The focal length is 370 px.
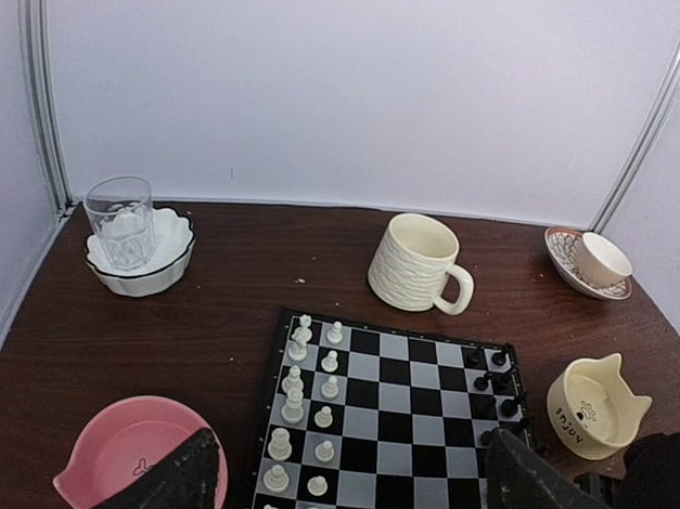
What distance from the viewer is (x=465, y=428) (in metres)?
0.310

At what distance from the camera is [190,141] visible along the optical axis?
1.692 feet

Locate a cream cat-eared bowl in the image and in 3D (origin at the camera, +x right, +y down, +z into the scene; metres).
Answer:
(595, 410), at (0.317, 0.193, 0.346)

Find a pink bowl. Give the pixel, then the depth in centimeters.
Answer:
(124, 448), 24.0 centimeters

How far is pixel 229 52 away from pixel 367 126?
0.241 meters

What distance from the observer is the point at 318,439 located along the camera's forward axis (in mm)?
283

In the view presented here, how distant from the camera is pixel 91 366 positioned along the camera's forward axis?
0.298 metres

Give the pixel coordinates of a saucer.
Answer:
[564, 251]

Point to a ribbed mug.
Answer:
(414, 262)

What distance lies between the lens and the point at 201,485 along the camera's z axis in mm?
79

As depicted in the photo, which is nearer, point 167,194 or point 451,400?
point 451,400

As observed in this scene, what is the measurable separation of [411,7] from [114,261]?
20.60 inches

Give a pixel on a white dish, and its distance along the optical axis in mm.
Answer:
(156, 277), 365 mm

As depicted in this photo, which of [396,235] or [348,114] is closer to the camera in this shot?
[396,235]

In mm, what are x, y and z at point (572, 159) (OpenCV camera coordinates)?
(499, -209, 661)

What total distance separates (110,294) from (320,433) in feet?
0.958

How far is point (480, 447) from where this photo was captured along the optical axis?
0.294 meters

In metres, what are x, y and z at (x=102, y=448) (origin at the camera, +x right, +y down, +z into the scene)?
(-0.201, 0.161, 0.231)

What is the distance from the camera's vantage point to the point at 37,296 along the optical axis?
1.123 feet

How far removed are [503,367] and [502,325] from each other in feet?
0.299

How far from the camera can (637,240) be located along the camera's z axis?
2.263ft

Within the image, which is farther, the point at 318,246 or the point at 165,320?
the point at 318,246
